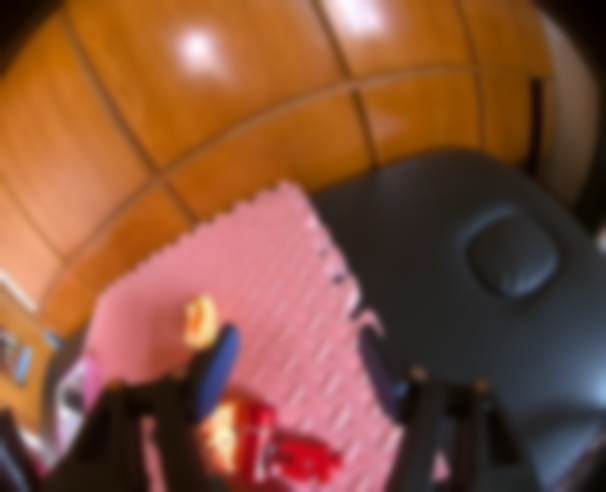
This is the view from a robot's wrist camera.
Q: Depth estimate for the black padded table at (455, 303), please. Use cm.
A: roughly 19.8 cm
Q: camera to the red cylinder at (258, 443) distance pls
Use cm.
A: roughly 13.4 cm
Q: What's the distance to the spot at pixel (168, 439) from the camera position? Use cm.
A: roughly 4.2 cm
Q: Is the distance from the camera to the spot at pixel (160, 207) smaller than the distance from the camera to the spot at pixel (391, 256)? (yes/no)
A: no
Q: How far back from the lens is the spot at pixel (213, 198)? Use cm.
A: roughly 41.2 cm
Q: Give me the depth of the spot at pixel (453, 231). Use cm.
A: roughly 25.3 cm
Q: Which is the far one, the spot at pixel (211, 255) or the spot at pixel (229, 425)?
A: the spot at pixel (211, 255)
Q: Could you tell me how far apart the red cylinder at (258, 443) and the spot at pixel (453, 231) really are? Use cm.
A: roughly 31.4 cm
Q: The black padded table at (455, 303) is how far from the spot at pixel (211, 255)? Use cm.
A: roughly 33.8 cm
